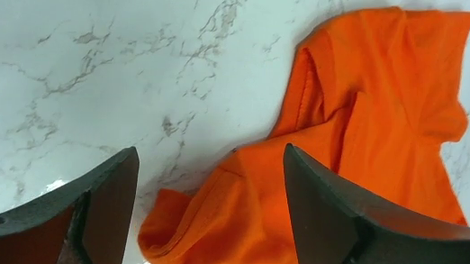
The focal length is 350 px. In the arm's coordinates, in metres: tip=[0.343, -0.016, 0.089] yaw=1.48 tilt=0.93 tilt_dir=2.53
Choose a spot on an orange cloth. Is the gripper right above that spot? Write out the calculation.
Orange cloth: at (371, 107)
Going straight down, the gripper lands at: (137, 132)
Gap right in the picture ~ 0.224 m
Gap up in the picture ~ 0.002 m
Picture right, in the arm's axes = (cos(yaw), sin(yaw)) = (cos(1.48), sin(1.48)) = (0.091, 0.996)
Picture up, in the arm's axes = (-sin(yaw), cos(yaw)) = (-0.996, 0.091)
Move = gap right * picture right + gap up * picture up = 0.224 * (0.091, 0.996) + 0.002 * (-0.996, 0.091) = (0.018, 0.223) m
New position = tip + move = (0.343, -0.016) + (0.018, 0.223) = (0.361, 0.207) m
Length of the move = sqrt(0.018**2 + 0.223**2) = 0.224 m
Lined up (within 0.02 m)? 0.224 >= 0.02, so no
